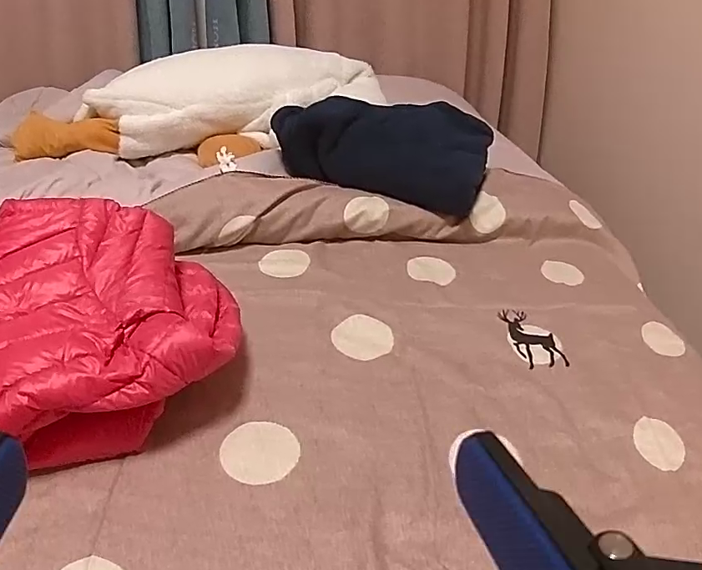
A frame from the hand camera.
* **farther of the white plush toy at (219, 91) and the surface at (307, 42):** The surface at (307, 42).
* **which nearer the polka-dot blanket at (328, 546) vs the surface at (626, 244):** The polka-dot blanket at (328, 546).
* **direct distance the navy garment at (382, 145)–the white plush toy at (219, 91):** 11.9 inches.
* **further back: the surface at (434, 510) or the navy garment at (382, 145):** The navy garment at (382, 145).
* **the surface at (175, 128) distance from viewpoint:** 31.3 inches.
* **sensor-to-surface at (449, 259) distance:** 27.4 inches.
* **nearer item, the surface at (208, 209) vs the surface at (20, 395):** The surface at (20, 395).
